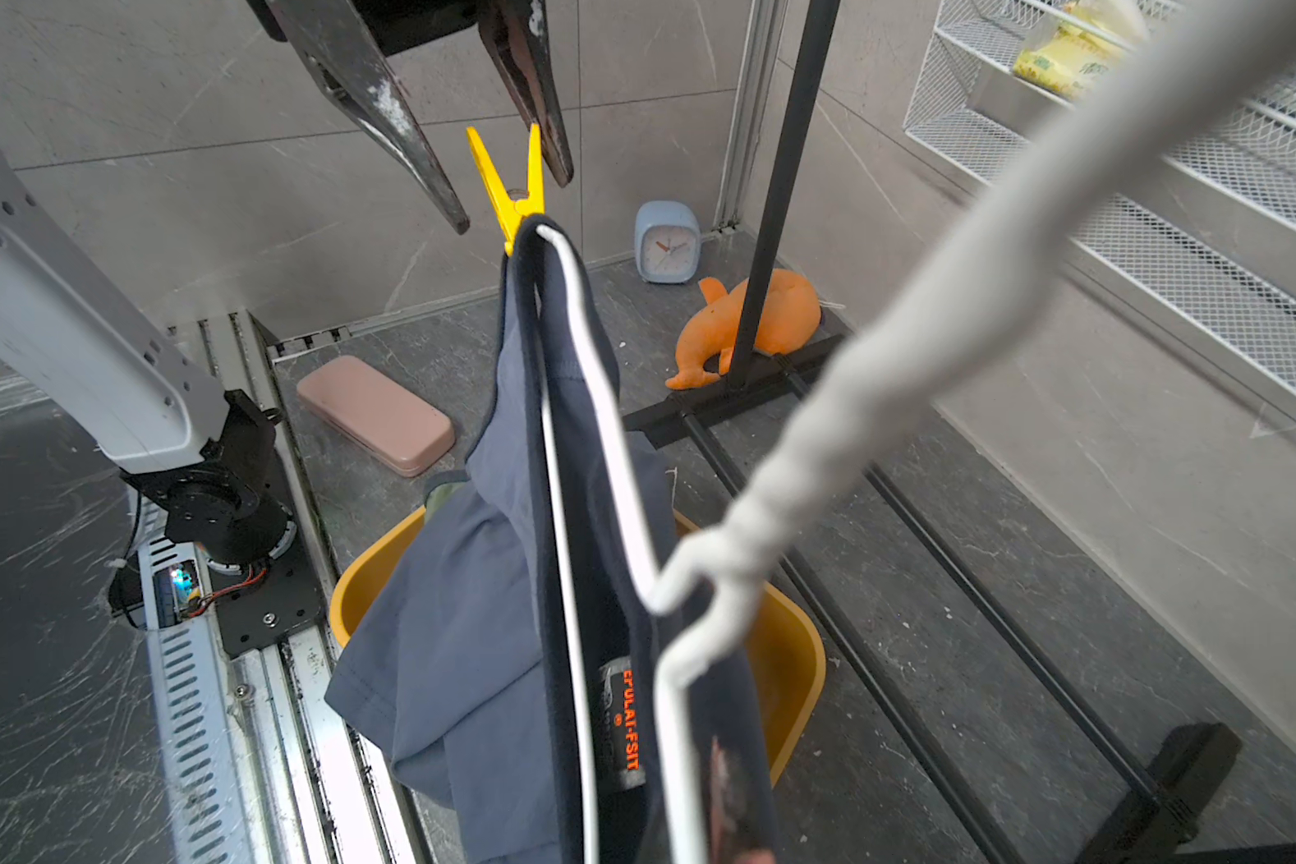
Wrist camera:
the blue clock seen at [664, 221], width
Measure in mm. 91
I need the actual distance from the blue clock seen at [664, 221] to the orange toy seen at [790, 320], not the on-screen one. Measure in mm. 219
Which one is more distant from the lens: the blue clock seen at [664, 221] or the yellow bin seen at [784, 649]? blue clock
